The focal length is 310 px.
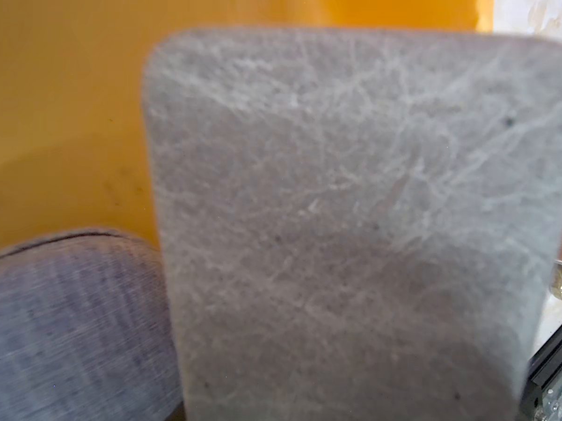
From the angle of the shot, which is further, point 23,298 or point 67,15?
point 67,15

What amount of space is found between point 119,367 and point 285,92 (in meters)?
0.087

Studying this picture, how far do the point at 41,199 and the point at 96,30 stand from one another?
5.4cm

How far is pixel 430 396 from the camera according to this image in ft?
0.197

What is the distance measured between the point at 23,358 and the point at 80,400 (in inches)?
0.68

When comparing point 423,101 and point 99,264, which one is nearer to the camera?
point 423,101

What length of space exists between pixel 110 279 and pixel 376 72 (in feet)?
0.280

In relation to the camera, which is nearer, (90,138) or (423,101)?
(423,101)

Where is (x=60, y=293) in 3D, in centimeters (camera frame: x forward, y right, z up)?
(9.0, -5.4, -1.9)

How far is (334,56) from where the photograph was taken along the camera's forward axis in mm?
48

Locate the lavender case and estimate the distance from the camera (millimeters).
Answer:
[29,335], 87 millimeters

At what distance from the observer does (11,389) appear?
86 mm

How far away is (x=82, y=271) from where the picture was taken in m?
0.092

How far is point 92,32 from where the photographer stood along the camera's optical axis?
0.361ft

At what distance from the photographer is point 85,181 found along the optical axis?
0.118 meters

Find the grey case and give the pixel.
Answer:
[344, 228]

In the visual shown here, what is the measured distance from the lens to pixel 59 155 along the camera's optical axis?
4.49 inches

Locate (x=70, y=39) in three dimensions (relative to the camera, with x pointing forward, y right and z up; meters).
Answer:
(0.109, -0.063, 0.049)

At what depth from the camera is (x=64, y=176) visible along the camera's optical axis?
116 mm
